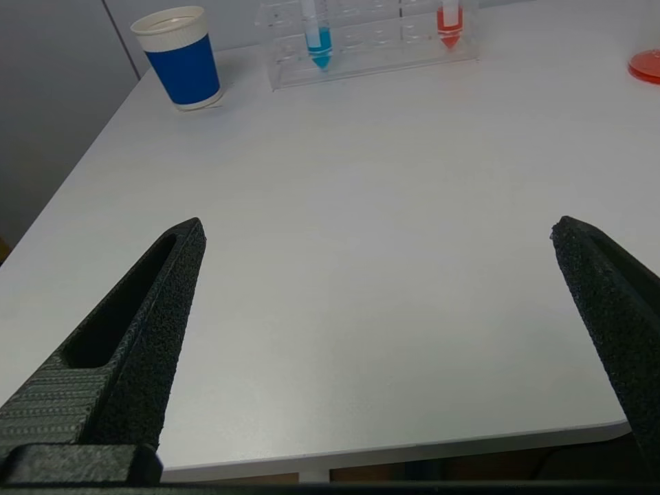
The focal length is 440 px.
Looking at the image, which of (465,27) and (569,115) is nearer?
(569,115)

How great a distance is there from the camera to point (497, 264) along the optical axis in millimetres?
274

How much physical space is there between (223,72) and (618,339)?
606 millimetres

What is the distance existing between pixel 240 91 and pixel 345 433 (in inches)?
17.53

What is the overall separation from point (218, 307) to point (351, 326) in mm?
89

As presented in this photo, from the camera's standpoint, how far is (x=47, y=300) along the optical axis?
321mm

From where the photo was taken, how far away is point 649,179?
1.008ft

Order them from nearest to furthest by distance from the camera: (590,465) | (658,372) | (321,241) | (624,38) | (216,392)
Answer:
(658,372) → (590,465) → (216,392) → (321,241) → (624,38)

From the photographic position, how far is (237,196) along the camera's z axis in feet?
1.232

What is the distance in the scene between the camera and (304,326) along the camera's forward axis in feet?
0.867

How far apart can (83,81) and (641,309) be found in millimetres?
814

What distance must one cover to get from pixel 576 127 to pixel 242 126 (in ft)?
1.050

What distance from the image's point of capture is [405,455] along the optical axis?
0.208 meters

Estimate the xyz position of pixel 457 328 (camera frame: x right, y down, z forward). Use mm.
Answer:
(71, 45, 245)

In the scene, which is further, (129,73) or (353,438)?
(129,73)

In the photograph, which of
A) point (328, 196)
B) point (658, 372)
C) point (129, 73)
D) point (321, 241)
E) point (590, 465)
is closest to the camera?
point (658, 372)

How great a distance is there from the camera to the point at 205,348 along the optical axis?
0.871ft

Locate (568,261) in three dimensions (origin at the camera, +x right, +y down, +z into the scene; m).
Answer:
(0.062, 0.004, 0.113)

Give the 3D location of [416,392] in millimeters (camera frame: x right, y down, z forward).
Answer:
(44, 73, 222)

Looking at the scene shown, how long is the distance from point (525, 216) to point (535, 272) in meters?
0.052

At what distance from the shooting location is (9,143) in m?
0.785

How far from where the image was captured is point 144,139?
19.14 inches
